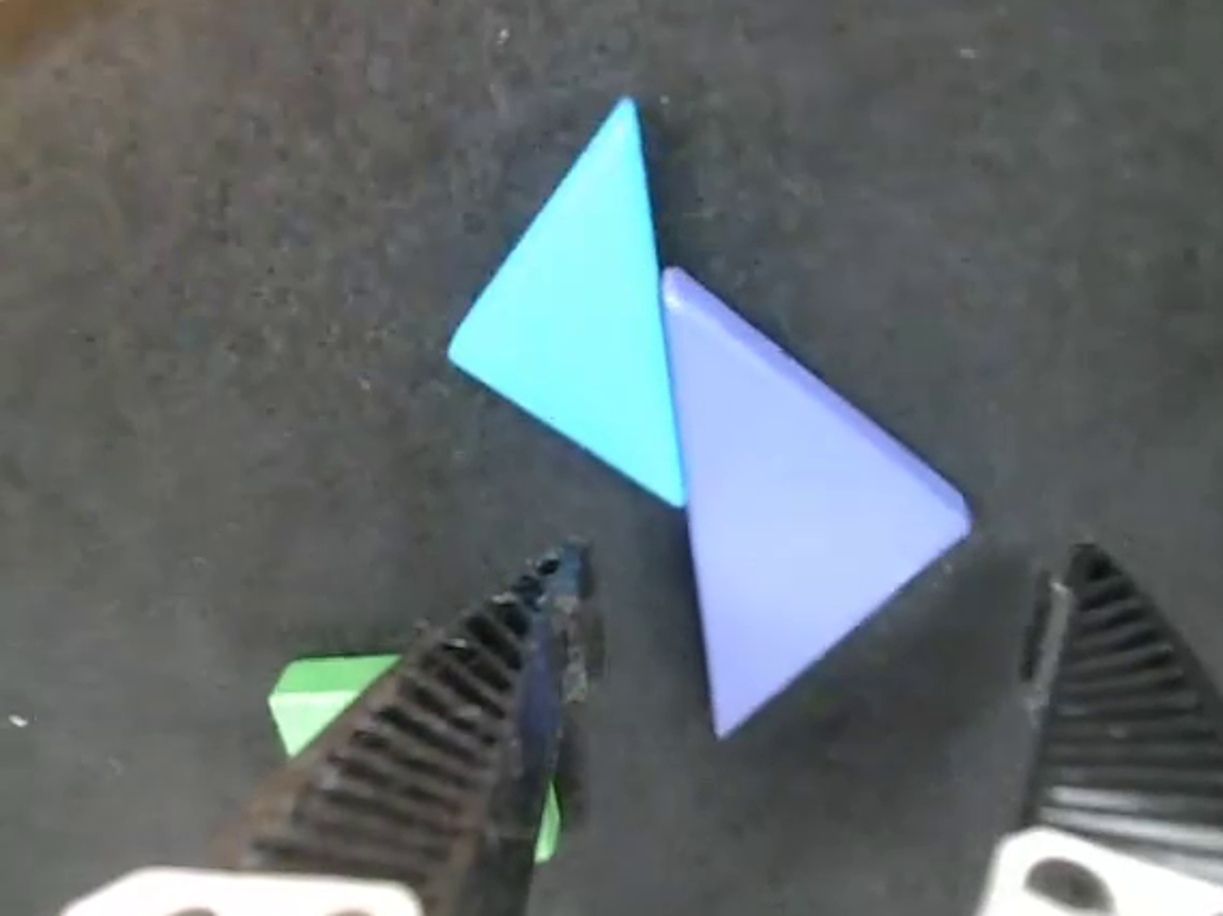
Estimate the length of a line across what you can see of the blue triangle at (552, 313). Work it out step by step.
Physical size: about 2.3 cm
Opposite edges: (461, 324), (660, 302)
Size in pixels = sqrt((660 - 461)^2 + (324 - 302)^2) = 200 px
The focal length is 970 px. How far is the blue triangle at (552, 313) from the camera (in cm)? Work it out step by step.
Depth = focal length * physical size / size in pixels = 970 * 2.3 / 200 = 11.2 cm
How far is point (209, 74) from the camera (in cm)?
10.6
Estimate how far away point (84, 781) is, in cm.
15.6
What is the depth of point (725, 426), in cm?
12.0
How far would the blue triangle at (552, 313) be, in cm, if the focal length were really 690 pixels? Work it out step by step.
Depth = focal length * physical size / size in pixels = 690 * 2.3 / 200 = 7.9 cm
